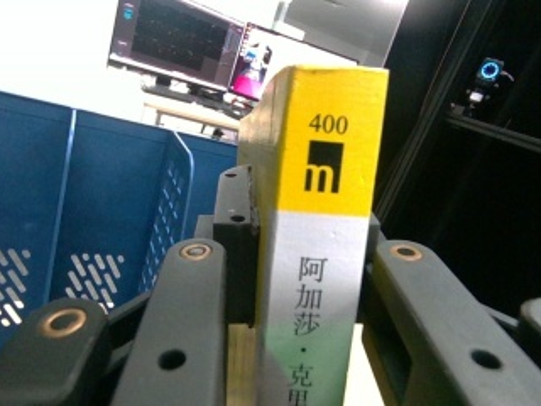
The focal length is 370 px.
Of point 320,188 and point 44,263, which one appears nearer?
point 320,188

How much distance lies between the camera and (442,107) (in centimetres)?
145.7

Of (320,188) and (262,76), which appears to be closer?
(320,188)

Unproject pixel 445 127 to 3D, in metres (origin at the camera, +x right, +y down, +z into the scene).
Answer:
(0.711, -0.306, 1.513)

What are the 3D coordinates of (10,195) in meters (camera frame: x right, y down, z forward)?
(-0.213, -0.006, 0.291)

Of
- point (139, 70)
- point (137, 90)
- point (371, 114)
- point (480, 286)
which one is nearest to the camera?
point (371, 114)

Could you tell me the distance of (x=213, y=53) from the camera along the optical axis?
1.682 meters

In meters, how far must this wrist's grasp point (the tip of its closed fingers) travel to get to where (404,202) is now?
1.666

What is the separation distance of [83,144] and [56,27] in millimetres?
1526

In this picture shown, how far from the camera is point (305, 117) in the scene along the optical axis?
0.221 feet

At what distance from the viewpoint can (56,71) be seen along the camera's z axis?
5.007 feet

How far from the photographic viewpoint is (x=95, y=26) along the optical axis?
1.512 meters

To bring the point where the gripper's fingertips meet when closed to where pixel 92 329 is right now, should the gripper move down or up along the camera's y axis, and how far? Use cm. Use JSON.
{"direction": "down", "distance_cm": 1.8}

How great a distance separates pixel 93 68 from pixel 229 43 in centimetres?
61.4

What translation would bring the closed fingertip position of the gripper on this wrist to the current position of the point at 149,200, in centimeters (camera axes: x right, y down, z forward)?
(-12.0, -0.4, 23.1)

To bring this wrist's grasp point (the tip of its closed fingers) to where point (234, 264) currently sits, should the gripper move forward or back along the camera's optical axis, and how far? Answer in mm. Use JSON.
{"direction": "back", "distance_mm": 26}

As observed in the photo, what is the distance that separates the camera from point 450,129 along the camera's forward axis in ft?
4.921

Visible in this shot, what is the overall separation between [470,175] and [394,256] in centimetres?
157.1

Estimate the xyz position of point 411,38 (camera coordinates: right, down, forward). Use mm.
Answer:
(545, -638, 1432)

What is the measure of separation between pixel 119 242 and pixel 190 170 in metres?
0.135

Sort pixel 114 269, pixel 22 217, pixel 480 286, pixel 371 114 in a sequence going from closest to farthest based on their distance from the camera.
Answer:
pixel 371 114 → pixel 22 217 → pixel 114 269 → pixel 480 286

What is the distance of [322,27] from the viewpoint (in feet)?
7.390

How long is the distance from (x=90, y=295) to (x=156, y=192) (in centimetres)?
12.9

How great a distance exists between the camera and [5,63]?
4.720 ft

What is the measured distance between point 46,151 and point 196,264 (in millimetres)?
278

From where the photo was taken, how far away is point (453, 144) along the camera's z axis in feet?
4.912

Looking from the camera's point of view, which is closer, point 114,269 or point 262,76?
point 114,269
